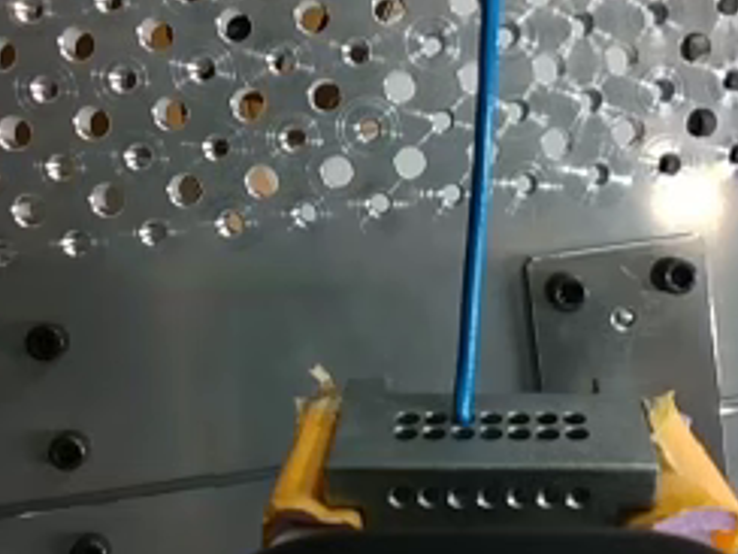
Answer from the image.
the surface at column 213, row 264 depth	250 mm
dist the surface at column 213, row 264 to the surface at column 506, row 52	96 mm
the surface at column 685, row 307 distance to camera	242 mm
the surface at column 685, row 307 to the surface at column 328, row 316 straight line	98 mm
